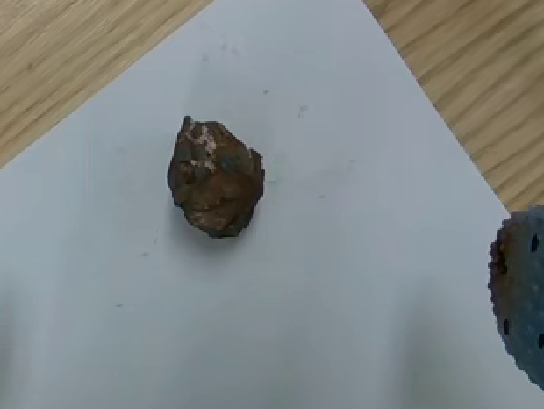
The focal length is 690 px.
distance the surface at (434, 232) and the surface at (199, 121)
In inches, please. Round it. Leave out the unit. 3
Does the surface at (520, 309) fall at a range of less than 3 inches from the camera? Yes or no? no
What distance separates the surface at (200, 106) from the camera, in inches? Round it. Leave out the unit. 6
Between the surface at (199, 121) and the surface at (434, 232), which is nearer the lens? surface at (199, 121)
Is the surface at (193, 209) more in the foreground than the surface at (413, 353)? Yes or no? yes
